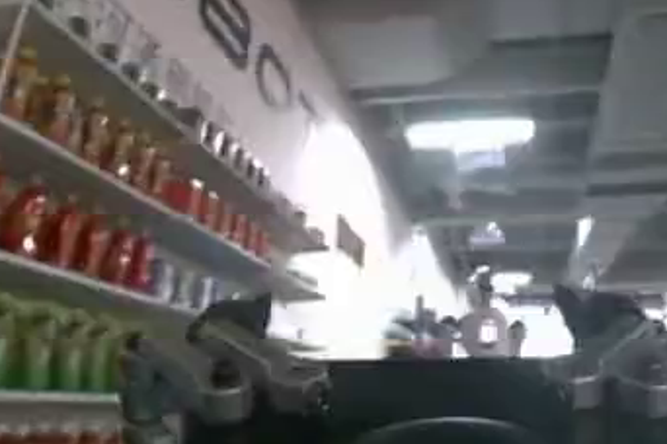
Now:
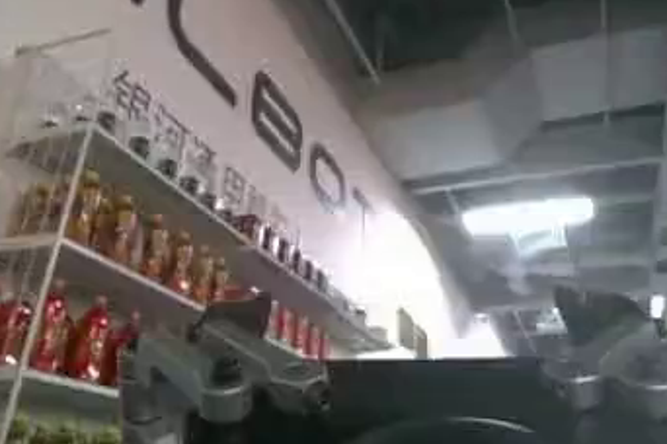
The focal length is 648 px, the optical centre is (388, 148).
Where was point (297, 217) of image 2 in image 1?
[241, 115]
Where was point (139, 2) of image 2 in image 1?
out of view
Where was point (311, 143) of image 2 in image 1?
[259, 42]
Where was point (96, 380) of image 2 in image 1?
[33, 255]
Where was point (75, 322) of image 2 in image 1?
[9, 198]
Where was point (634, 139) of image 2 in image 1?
[579, 65]
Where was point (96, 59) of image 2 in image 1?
out of view
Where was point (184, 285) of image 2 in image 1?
[122, 171]
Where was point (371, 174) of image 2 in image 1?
[319, 80]
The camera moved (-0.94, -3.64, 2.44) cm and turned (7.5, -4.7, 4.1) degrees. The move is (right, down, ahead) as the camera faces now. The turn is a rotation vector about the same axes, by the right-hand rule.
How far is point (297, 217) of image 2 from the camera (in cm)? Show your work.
In image 1: (241, 115)
Lens distortion: small
Without the rotation = (241, 115) rotated by (-7.5, 4.7, -4.1) degrees = (297, 208)
Parallax in y = 208 − 217 = -9 px, too small to triangulate
Estimated depth ≈ 369.4 cm
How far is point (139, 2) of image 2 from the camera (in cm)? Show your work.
In image 1: out of view, so can't triangulate
Estimated depth ≈ 258.5 cm
